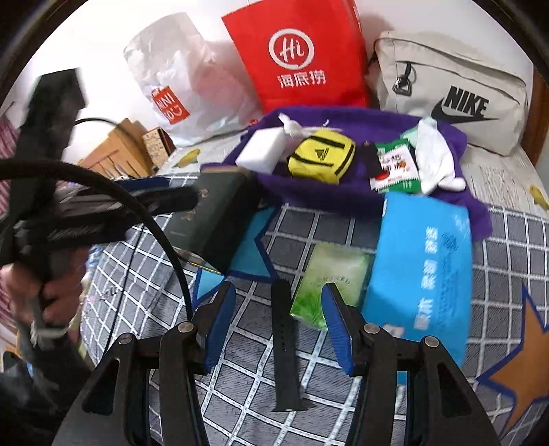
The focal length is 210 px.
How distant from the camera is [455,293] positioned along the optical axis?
0.341 feet

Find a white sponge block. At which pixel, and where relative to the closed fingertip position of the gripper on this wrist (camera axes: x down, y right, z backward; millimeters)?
[261,151], offset (-151, -25, -151)

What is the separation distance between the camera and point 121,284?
282mm

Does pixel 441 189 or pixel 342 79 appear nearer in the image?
pixel 441 189

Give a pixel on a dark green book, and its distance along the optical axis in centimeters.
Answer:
(209, 220), 21.2 centimeters

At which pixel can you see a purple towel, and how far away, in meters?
(443, 127), 0.226 meters

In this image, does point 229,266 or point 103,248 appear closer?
point 229,266

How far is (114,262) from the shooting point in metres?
0.32

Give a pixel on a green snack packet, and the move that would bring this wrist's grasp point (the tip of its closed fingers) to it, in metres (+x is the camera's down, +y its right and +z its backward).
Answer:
(395, 167), offset (-0.118, 0.143, -0.096)

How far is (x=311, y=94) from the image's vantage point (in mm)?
336

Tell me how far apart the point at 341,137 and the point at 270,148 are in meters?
0.10

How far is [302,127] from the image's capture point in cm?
36.3

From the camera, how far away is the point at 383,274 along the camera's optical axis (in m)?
0.13

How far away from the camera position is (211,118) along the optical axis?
390mm

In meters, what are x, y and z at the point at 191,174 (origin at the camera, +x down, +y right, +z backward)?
(-0.111, -0.162, -0.361)

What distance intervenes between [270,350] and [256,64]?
465 millimetres

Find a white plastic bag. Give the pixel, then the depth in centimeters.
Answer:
[178, 86], 31.0 centimeters

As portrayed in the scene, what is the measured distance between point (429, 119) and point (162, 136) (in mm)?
902

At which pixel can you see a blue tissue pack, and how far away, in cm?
(425, 271), 12.1 cm

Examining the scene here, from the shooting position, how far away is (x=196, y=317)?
3.21 inches

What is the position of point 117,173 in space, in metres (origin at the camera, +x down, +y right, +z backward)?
(-0.371, -0.999, -0.987)

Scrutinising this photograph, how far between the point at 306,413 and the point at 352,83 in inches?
18.00

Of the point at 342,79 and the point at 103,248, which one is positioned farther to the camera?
the point at 103,248
